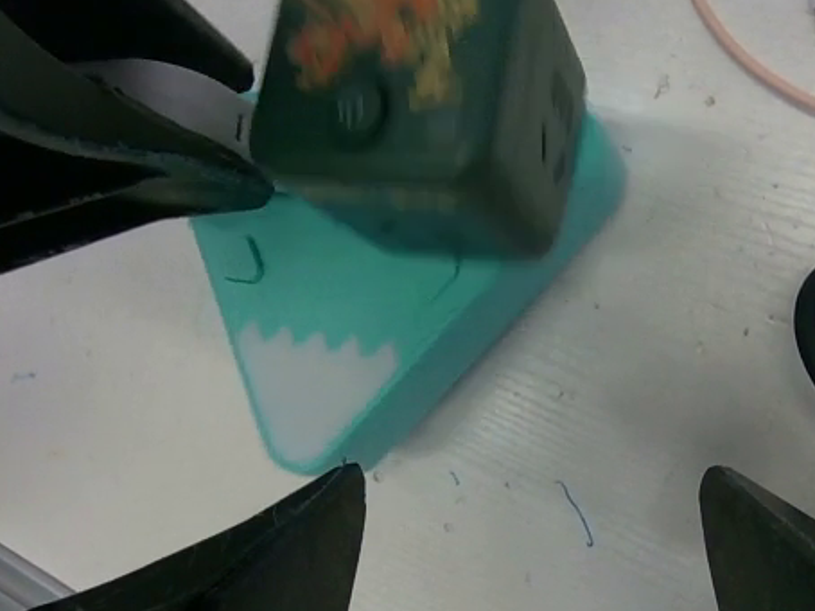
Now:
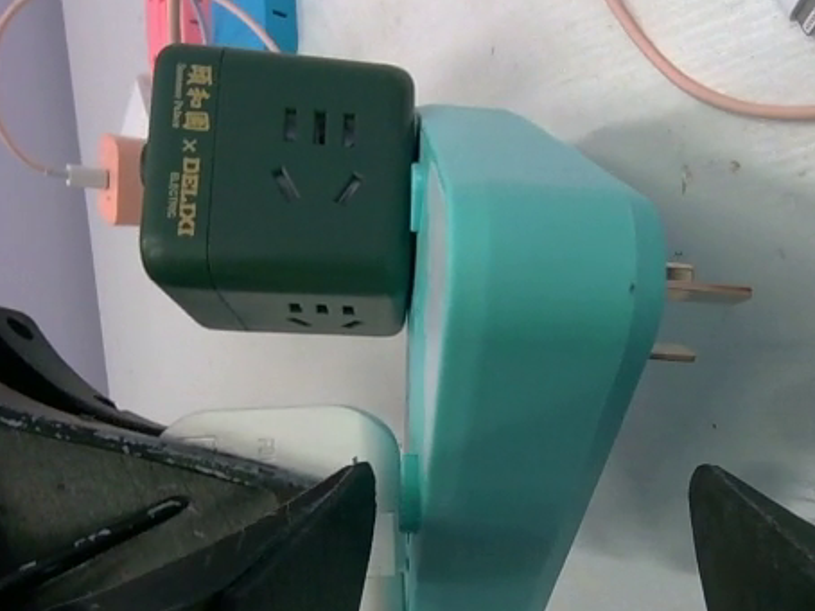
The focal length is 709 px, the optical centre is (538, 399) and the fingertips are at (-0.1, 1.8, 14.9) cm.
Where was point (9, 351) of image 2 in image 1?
out of view
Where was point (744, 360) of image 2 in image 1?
[645, 262]
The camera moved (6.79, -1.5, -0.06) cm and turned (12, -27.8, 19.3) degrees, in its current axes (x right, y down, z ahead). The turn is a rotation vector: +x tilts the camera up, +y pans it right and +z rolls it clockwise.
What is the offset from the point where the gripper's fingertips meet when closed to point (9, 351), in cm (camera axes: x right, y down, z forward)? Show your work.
Same point in image 1: out of view, so can't triangulate
Estimated depth ~ 18.0 cm
Right of the camera ~ -13.6 cm
Down from the camera ~ -1.2 cm
From the fingertips = (right, down, depth) - fingertips = (-13.6, -1.2, 18.0) - (-0.1, 1.8, 14.9) = (-13.5, -3.0, 3.1) cm
Is that point where the fingertips would close? no
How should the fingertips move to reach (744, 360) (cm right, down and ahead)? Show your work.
Same point in image 1: (645, 262)
Lens distortion: small
With the camera's turn undone = (645, 262) rotated by (-12, 27.8, -19.3) degrees = (1004, 302)
Parallax in x = 1004 - 744 = 260 px
Pixels from centre = 1004 - 538 = 466 px
Depth = (focal length * move right - pixels from centre * move ahead) / parallax = (709 * 6.79 - 466 * (-0.06)) / 260 = (4814.11 - (-27.96)) / 260 = 4842.07 / 260 = 18.6 cm
Right of the camera = (x - centre x) * depth / focal length = (744 - 538) * 18.6 / 709 = 5.4 cm
Down from the camera = (y - centre y) * depth / focal length = (360 - 399) * 18.6 / 709 = -1.0 cm
From the fingertips = (right, down, depth) - fingertips = (5.4, -1.0, 18.6) - (-0.1, 1.8, 14.9) = (5.5, -2.8, 3.7) cm
Is that point where the fingertips would close? no
